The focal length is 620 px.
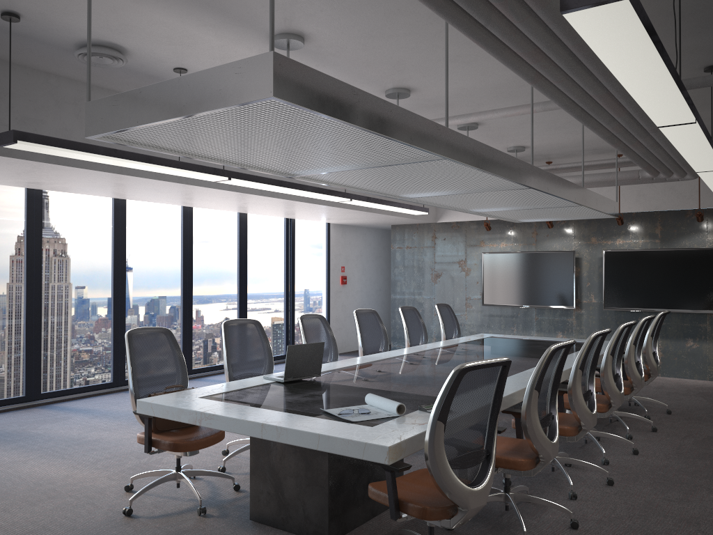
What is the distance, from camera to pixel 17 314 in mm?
7183

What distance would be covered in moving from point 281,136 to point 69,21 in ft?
7.06

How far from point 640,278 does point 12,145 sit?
8.59 meters

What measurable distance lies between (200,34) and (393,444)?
3.37 meters

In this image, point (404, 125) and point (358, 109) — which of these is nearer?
point (358, 109)

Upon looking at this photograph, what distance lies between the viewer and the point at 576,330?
1016 cm

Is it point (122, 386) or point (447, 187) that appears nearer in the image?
point (447, 187)

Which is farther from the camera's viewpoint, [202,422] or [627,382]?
[627,382]

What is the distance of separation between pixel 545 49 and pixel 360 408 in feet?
7.58

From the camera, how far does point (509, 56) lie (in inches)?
140

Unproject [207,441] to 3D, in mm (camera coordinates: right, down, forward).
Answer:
(-1009, 1179, 4191)

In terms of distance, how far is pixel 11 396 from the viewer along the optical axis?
7.12 m

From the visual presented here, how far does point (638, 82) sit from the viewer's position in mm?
2883

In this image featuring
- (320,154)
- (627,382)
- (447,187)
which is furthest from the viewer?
(627,382)

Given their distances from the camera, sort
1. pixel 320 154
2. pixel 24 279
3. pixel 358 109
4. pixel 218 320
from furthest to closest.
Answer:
pixel 218 320
pixel 24 279
pixel 320 154
pixel 358 109

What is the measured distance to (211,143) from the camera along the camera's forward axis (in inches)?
142

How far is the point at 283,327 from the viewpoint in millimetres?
11006

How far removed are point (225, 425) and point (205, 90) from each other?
1839 millimetres

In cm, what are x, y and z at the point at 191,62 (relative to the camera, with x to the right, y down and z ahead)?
(-140, -174, 523)

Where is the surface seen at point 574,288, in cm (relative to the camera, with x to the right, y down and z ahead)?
(355, 35, 1005)

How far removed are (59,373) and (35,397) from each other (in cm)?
38

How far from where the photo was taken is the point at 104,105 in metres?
3.25

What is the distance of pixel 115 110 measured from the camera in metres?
3.20
